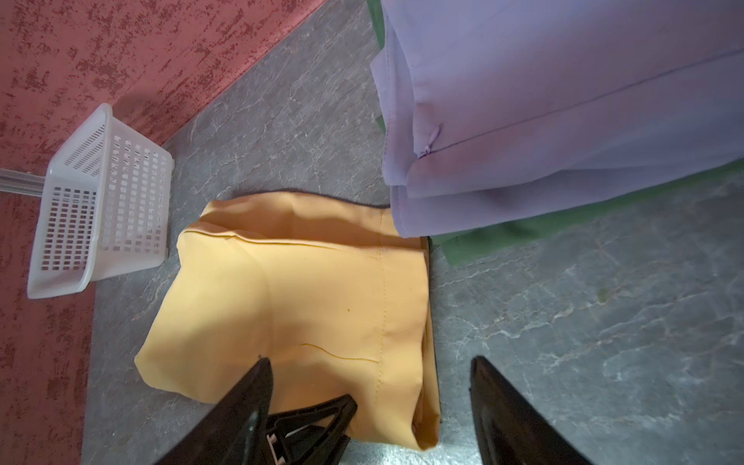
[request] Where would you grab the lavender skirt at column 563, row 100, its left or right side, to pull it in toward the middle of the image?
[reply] left
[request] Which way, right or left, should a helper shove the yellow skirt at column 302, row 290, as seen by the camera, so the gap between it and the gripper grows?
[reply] left
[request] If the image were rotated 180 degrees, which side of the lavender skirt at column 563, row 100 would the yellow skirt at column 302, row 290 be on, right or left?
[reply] right
